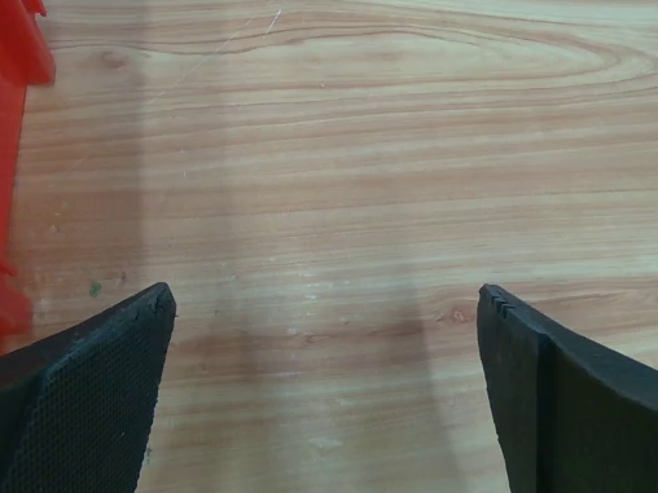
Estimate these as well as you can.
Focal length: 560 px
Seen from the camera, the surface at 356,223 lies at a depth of 20.4 cm.
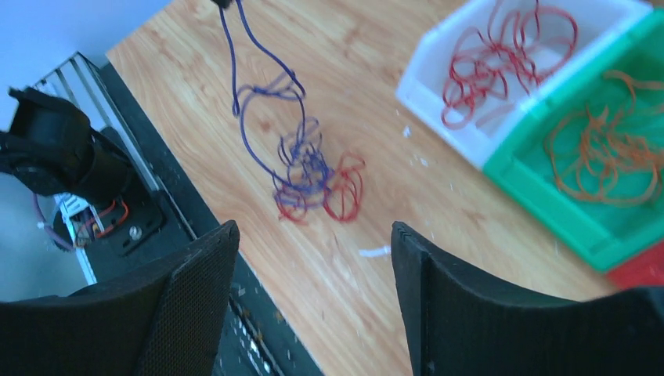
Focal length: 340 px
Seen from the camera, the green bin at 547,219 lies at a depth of 27.7 cm.
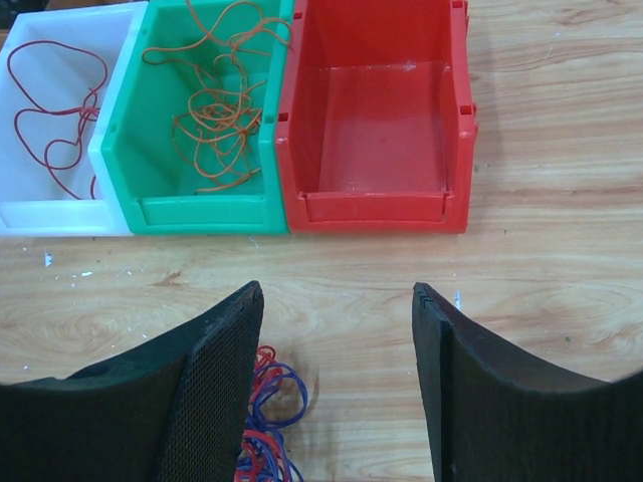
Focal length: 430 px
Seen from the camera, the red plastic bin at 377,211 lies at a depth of 28.3 cm.
